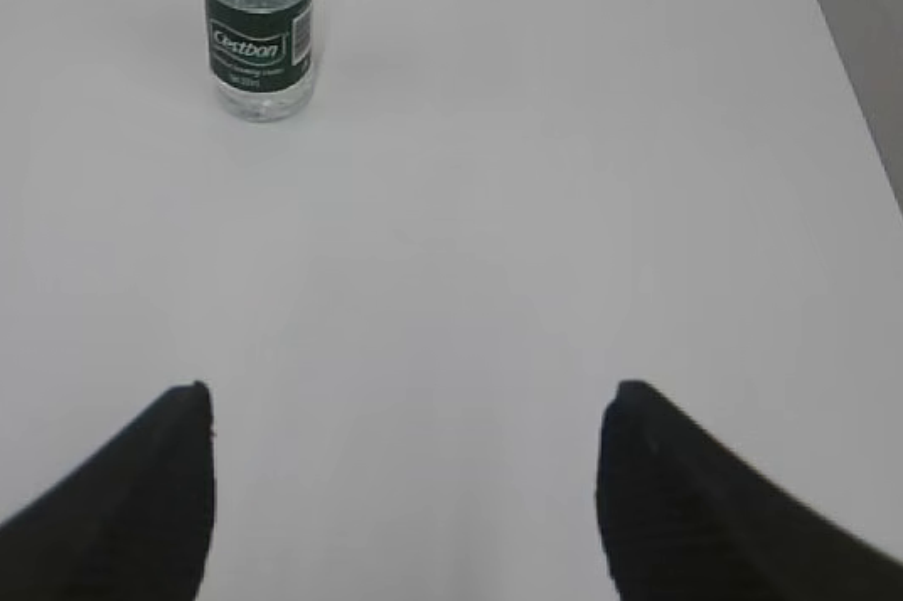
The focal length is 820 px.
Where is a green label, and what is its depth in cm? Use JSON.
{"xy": [261, 49], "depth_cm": 43.2}
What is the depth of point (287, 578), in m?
0.325
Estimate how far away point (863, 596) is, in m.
0.069
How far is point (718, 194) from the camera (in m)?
0.485
